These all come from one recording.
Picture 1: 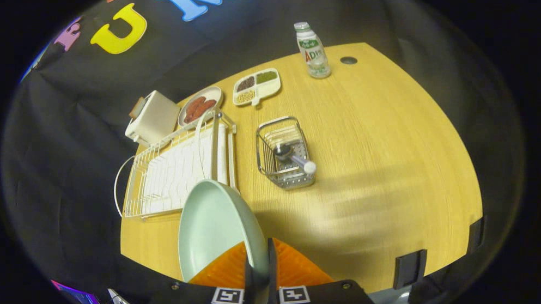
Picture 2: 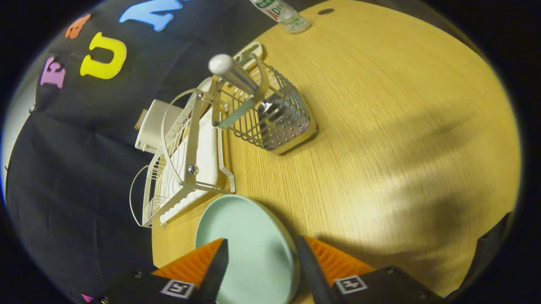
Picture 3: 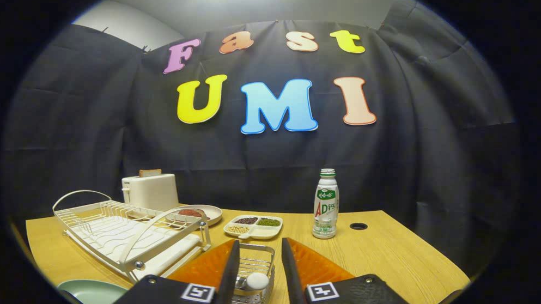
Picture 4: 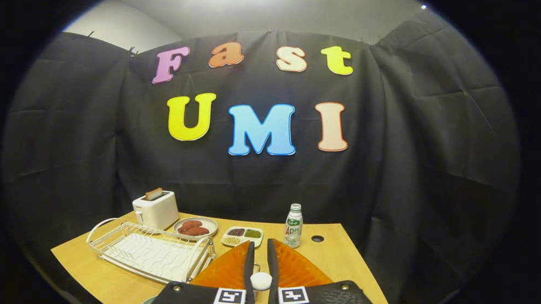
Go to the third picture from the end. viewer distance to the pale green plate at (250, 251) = 19 centimetres
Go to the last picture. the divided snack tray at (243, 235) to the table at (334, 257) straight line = 38 centimetres
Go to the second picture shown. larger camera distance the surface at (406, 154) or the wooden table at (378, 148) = the wooden table at (378, 148)
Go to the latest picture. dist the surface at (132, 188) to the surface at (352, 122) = 147 centimetres
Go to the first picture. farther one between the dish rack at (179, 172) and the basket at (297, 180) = the dish rack
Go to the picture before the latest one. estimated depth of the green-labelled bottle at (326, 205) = 39 centimetres
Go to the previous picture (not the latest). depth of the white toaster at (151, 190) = 51 centimetres
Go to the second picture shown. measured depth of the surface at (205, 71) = 70 centimetres
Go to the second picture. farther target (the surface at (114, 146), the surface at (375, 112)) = the surface at (114, 146)
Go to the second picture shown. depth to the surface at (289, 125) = 20 centimetres
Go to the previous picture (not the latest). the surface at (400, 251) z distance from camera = 25 centimetres
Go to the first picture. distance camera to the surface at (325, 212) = 27 centimetres
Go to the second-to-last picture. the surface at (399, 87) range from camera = 70 centimetres
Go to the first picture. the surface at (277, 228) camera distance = 29 centimetres
